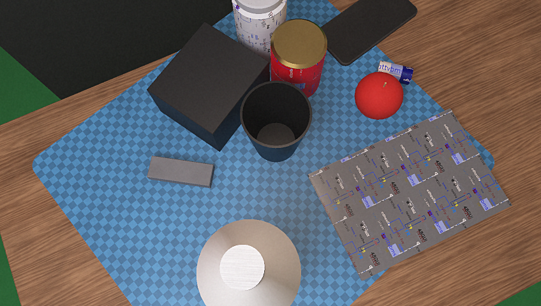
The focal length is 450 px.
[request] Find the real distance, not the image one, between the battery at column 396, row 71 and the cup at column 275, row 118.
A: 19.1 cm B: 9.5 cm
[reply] A
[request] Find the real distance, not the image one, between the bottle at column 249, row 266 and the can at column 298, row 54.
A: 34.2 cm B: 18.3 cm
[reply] A
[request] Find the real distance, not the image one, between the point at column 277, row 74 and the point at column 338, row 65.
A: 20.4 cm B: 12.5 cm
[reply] B
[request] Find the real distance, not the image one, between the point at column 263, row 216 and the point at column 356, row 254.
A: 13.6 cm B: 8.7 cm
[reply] A
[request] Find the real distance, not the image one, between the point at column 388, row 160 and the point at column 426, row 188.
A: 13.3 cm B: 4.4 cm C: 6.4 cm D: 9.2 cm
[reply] C
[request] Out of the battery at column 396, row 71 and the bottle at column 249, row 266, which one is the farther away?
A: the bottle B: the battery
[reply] B
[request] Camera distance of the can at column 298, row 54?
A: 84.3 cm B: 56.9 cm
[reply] B
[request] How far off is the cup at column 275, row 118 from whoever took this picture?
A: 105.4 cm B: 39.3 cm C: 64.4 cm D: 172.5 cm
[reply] C
